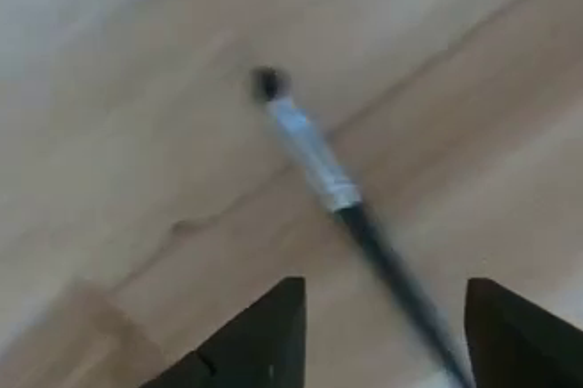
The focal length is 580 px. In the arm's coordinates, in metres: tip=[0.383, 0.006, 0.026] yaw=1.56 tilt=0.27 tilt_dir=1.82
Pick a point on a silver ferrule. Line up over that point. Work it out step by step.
Silver ferrule: pixel (311, 155)
Spot straight below the gripper: (341, 244)
Error right in the image: about -0.007 m
Error up in the image: about 0.023 m
Image right, in the arm's axes = (cos(yaw), sin(yaw)) = (cos(1.56), sin(1.56)) = (0.011, 1.000)
Image up, in the arm's axes = (-sin(yaw), cos(yaw)) = (-1.000, 0.011)
Move = error right * image right + error up * image up = -0.007 * (0.011, 1.000) + 0.023 * (-1.000, 0.011) = (-0.023, -0.007) m
Goal = tip + move = (0.383, 0.006) + (-0.023, -0.007) = (0.360, -0.001) m
Distance to move = sqrt((-0.023)^2 + (-0.007)^2) = 0.024 m
Lined up before moving (within 0.02 m)? 0.024 >= 0.02, so no
